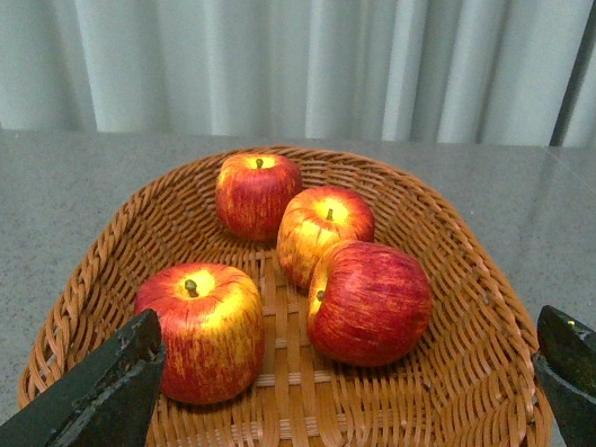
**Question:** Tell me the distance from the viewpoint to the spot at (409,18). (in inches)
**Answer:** 21.9

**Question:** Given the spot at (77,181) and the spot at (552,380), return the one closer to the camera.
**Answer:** spot at (552,380)

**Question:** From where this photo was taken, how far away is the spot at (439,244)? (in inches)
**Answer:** 12.2

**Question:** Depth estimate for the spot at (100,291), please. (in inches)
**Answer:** 9.9

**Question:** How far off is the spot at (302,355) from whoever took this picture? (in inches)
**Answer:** 10.8

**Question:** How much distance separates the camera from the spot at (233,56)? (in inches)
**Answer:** 23.4

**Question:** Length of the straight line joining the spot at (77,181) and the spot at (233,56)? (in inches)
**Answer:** 10.0

